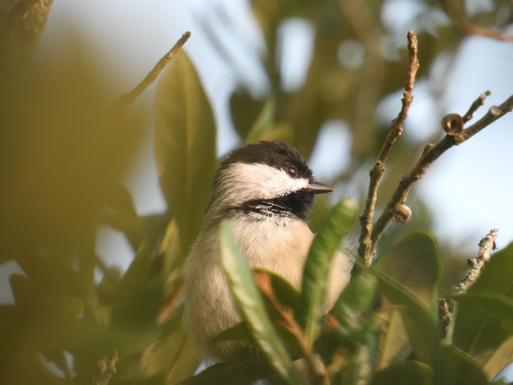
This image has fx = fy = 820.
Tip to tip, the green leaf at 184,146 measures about 5 centimetres.
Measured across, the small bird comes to 4 centimetres.
